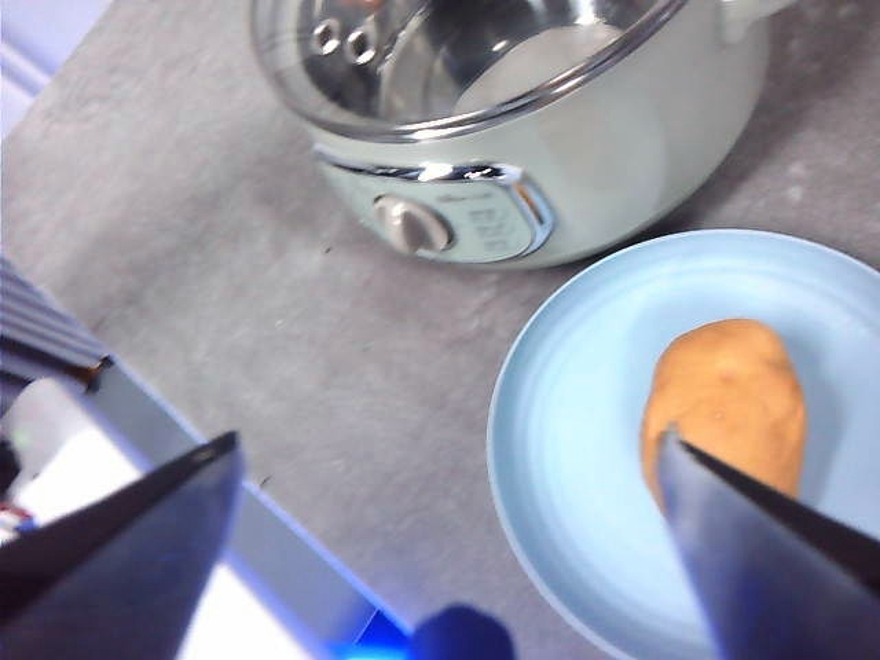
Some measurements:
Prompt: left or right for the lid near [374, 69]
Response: Left.

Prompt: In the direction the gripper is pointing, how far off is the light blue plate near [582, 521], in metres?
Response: 0.127 metres.

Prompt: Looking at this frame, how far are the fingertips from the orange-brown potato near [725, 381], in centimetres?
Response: 15.2 centimetres.

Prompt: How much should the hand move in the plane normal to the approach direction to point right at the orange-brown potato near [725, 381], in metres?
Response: 0.107 metres to the right, then 0.035 metres down.

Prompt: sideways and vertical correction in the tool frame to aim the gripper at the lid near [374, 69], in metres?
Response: 0.045 metres to the left, then 0.082 metres up.

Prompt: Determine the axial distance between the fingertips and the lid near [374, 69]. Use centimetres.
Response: 28.8 centimetres.

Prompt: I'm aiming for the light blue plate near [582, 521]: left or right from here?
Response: Right.

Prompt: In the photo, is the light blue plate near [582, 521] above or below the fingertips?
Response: Below.

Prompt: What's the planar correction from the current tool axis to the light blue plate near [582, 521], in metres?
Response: 0.063 metres to the right, then 0.121 metres down.

